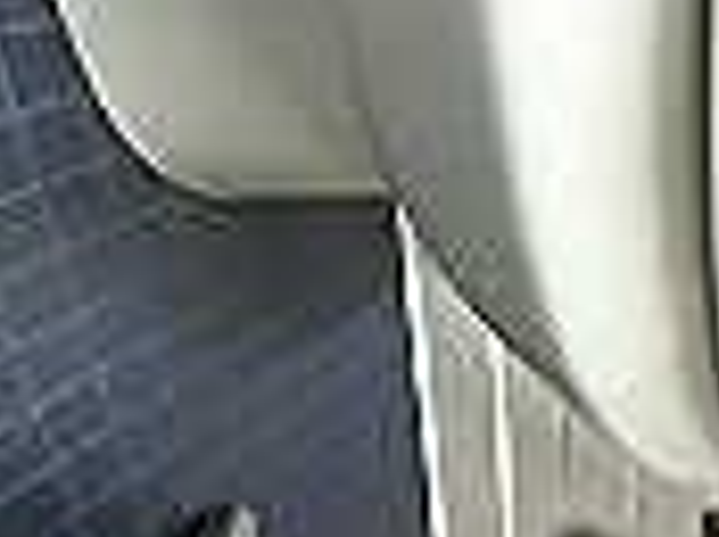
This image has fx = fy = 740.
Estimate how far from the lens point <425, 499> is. 95.2 cm
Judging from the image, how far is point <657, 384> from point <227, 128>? 30.0 cm
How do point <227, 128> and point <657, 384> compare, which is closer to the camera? point <657, 384>
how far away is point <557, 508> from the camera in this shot 82.6 cm
